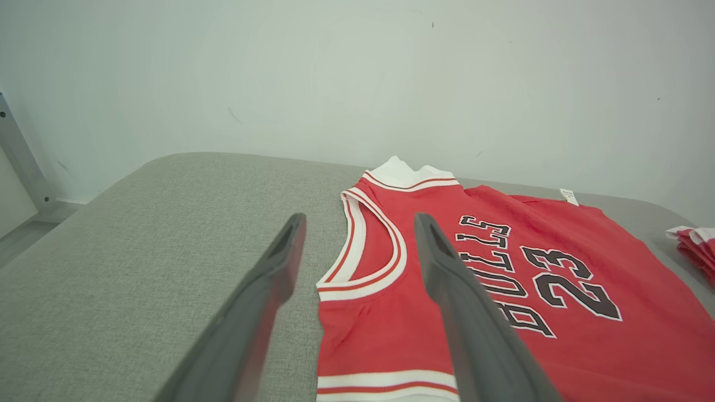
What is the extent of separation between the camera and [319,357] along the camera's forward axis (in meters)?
0.193

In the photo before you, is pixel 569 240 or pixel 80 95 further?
pixel 80 95

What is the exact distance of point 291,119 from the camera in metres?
0.602

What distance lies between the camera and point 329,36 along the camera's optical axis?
0.520 metres

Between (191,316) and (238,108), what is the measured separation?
0.488 meters

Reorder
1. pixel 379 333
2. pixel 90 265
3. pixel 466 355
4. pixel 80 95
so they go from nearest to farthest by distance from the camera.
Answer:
pixel 466 355, pixel 379 333, pixel 90 265, pixel 80 95

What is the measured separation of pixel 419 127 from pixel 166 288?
537mm

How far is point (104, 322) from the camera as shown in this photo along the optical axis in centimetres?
20.0

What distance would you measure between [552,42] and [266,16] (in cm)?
55.5

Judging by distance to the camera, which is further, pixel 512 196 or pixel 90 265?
pixel 512 196

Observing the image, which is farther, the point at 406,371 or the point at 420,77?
the point at 420,77

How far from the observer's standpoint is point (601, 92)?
57.2 centimetres

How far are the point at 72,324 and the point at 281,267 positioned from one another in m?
0.240

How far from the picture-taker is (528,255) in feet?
0.985

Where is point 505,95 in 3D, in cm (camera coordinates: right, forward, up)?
(31.8, 57.5, 20.8)

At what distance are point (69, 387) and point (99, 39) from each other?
0.646m

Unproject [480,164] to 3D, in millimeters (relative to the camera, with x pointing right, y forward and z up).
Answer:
(298, 657, 67)

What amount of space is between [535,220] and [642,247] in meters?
0.166

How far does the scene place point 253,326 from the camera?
63 millimetres

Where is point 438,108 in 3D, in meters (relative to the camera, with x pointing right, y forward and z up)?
(0.177, 0.589, 0.182)

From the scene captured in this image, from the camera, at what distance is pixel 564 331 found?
0.234 m

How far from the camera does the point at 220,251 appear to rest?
0.869ft

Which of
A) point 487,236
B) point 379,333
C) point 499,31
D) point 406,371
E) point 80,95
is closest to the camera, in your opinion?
point 406,371
